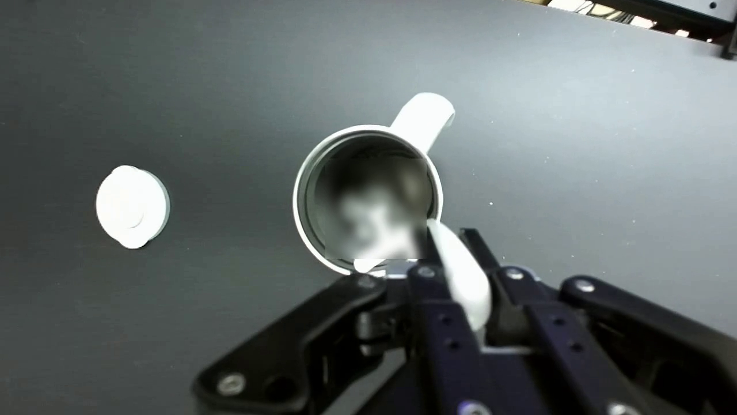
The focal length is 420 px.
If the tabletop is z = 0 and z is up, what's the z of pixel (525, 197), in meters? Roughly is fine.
0.00m

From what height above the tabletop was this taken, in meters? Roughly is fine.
0.47m

